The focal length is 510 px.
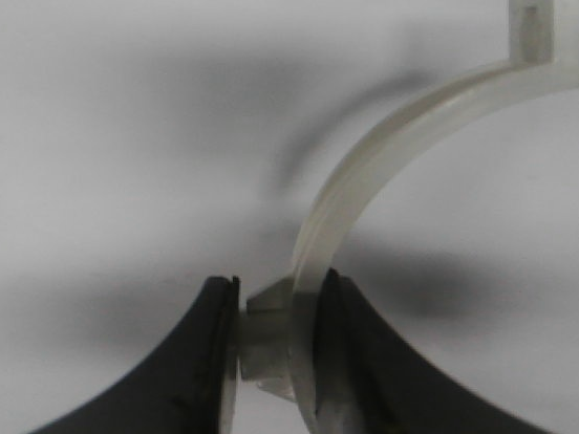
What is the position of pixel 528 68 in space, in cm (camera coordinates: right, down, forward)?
(4.7, -2.9, 10.3)

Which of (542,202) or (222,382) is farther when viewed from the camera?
(542,202)

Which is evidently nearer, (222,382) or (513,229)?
(222,382)

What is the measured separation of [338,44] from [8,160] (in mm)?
110

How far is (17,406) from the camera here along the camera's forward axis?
6.74 inches

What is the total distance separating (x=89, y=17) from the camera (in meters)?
0.15

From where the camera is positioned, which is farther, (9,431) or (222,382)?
(9,431)

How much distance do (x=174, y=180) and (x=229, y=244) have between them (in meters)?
0.03

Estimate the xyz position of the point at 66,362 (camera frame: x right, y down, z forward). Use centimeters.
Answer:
(-7.3, 4.8, 17.1)

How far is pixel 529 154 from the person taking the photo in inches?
7.22

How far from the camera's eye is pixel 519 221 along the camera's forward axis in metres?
0.19

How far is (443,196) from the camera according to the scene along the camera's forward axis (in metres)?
0.18

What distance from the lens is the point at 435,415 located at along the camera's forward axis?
0.07m

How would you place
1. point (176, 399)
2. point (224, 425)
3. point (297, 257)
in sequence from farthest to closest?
point (297, 257)
point (224, 425)
point (176, 399)

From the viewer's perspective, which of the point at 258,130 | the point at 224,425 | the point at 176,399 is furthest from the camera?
the point at 258,130

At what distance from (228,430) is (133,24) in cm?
11.9

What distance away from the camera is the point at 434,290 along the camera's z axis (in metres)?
0.19

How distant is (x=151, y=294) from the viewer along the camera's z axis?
17.2cm

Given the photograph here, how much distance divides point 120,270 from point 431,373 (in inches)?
4.59

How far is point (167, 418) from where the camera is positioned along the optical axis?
6.6 centimetres

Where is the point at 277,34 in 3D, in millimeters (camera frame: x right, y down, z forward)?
(-4, -59, 163)

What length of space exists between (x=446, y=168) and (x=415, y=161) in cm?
1.1
